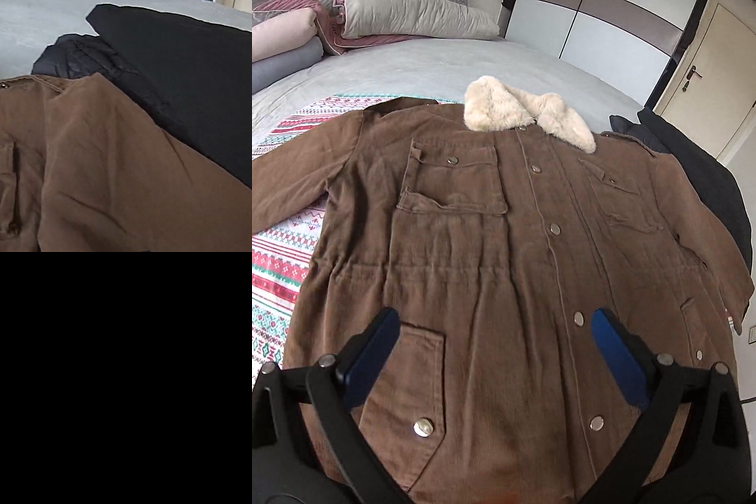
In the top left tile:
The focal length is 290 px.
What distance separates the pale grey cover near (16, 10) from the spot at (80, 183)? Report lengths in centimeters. Roughly 72.7 cm.
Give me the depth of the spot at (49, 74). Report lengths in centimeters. I'd estimate 42.0 cm.
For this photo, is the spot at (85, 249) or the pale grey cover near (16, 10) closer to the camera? Pretty sure it's the spot at (85, 249).
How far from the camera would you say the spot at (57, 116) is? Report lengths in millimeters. The depth is 340 mm.
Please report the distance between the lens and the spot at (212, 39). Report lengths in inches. The camera is 18.5 in from the spot at (212, 39).
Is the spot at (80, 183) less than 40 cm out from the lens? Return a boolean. true
